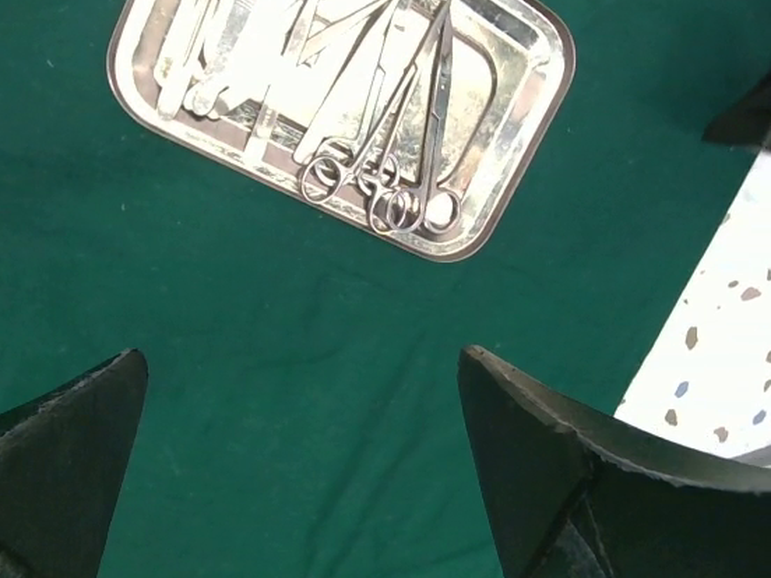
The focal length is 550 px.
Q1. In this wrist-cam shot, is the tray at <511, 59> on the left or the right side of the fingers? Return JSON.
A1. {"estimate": "right"}

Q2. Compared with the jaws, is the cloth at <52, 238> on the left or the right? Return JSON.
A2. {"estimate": "left"}

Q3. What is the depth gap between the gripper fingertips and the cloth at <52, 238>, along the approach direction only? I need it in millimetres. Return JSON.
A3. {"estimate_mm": 127}

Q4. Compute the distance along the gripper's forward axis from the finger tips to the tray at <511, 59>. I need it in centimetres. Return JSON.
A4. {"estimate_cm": 23.3}

